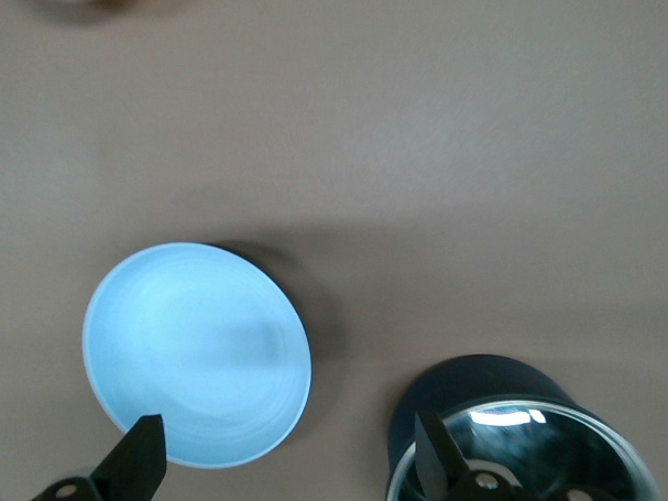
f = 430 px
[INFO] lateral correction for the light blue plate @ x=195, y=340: Left
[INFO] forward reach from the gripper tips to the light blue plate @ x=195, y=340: 206 mm
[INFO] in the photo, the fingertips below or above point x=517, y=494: Above
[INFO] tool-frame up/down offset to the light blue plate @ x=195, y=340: 29 mm down
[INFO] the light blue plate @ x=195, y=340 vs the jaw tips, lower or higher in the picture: Higher
